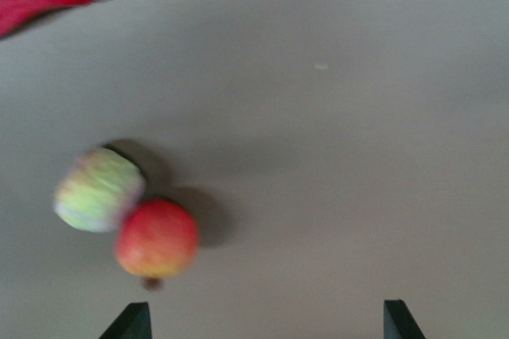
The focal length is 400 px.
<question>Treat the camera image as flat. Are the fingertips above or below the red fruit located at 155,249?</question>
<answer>below</answer>
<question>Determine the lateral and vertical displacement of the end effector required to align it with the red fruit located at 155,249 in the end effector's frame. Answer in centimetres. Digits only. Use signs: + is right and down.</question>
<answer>-11.3, 4.0</answer>
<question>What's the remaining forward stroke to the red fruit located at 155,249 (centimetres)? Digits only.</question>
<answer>19.5</answer>
